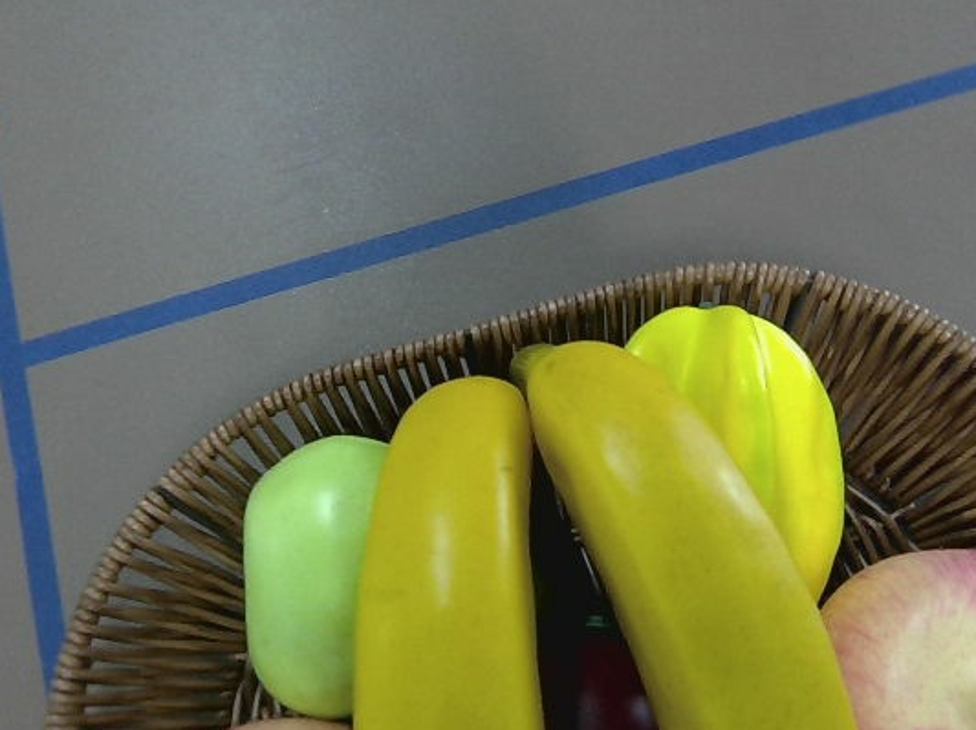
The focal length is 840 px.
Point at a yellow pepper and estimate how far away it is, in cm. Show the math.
Pixel: (742, 370)
Opposite edges: (684, 308), (843, 520)
Span in pixels = √((843 - 684)² + (520 - 308)²) = 265 px
Real span ≈ 7.3 cm
Depth = focal length · real span / span in pixels = 840 · 7.3 / 265 = 23.1 cm
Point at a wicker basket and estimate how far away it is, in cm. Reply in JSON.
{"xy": [956, 449], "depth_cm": 26.5}
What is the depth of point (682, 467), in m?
0.183
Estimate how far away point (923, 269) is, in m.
0.302
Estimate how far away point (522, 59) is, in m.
0.327
